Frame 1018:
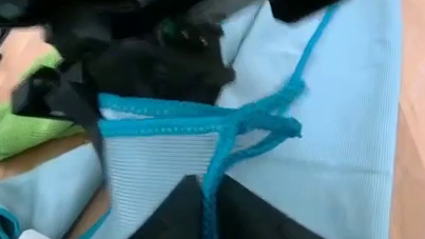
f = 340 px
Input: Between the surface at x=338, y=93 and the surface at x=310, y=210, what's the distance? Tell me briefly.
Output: About 3.8in.
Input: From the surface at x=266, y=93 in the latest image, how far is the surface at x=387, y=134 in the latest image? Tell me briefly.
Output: ~3.5in
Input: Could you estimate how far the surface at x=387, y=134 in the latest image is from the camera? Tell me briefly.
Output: 9.2in.
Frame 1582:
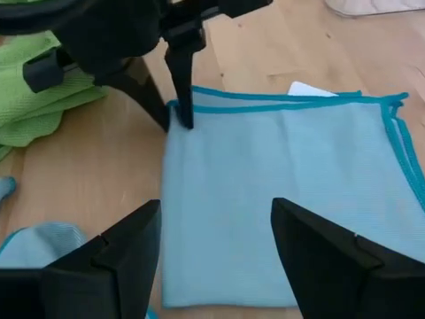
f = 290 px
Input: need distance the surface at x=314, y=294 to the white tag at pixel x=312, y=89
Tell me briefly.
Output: Somewhere around 9.8in.
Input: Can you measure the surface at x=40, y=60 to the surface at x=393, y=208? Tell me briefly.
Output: Close to 11.3in.
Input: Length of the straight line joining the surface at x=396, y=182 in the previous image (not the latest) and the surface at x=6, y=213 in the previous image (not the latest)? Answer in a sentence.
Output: They're about 9.4in apart.
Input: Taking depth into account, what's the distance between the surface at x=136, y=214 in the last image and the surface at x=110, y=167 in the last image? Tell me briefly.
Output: Roughly 6.3in.
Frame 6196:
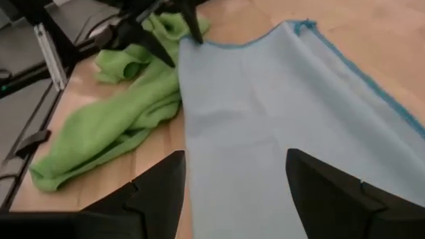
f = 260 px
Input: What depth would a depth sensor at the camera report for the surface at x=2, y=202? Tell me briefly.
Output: Estimated at 13.1in.
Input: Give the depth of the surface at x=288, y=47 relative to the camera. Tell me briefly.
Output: 13.4in.
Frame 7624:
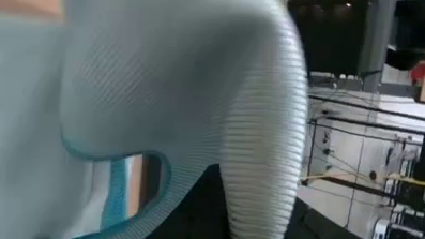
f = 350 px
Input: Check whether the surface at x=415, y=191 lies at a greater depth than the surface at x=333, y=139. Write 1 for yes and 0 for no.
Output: 0
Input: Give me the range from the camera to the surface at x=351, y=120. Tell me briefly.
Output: 112.0in from the camera.
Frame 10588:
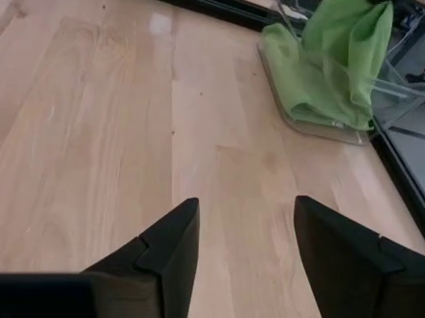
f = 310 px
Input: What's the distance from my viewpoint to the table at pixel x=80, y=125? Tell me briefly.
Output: 11.6in.
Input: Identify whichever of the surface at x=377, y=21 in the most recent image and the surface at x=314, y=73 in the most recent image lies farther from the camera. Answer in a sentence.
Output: The surface at x=314, y=73 in the most recent image is the farther one.
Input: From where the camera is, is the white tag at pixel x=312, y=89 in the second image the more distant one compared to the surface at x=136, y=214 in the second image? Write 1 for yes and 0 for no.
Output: 1
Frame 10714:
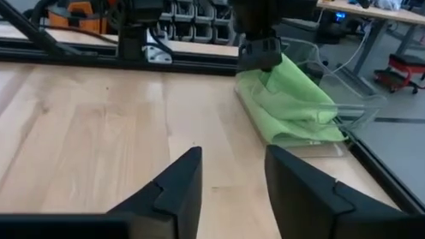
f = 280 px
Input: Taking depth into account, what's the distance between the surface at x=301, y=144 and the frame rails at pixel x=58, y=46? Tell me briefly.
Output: Approximately 18.7in.
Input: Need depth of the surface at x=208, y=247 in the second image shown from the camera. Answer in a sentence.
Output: It's 8.1in away.
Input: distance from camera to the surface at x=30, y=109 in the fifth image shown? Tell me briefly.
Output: Close to 11.2in.
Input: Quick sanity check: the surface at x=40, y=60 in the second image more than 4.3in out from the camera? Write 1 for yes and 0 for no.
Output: 1
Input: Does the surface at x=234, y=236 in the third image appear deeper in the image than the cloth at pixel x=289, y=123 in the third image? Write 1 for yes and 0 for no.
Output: 0
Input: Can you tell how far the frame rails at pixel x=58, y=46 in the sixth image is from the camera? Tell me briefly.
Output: Estimated at 20.3in.
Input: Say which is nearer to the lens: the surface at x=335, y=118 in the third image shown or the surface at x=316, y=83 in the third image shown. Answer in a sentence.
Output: The closer one is the surface at x=335, y=118 in the third image shown.
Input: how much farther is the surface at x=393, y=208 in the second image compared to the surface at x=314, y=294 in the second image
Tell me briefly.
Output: 6.0in.
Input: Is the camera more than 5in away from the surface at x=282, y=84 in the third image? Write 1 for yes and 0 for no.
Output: 1
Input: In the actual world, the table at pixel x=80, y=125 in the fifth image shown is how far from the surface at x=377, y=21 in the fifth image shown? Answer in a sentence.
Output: It's about 13.9in.
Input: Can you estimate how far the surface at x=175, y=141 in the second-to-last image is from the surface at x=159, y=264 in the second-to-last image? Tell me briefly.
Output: Roughly 10.4in.
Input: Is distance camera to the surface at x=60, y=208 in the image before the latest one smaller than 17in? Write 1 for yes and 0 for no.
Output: 1
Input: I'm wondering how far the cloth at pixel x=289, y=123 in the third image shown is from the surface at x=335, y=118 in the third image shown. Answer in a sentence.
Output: My estimate is 1.7in.
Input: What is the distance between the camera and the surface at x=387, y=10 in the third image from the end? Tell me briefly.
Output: 80.2in or so.
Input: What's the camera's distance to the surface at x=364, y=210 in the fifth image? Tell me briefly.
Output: Roughly 14.1in from the viewpoint.
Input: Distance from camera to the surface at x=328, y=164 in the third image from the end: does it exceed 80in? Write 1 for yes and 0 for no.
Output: 1
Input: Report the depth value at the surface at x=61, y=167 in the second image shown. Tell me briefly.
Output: 9.1in or so.
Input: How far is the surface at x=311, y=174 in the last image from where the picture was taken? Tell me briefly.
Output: Around 3.2in.
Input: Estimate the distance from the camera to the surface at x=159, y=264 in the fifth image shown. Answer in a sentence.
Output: It's roughly 2.4in from the lens.
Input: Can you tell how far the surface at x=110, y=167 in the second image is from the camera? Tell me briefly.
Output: Somewhere near 9.3in.
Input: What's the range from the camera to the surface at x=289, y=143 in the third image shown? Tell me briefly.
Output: Around 9.3in.
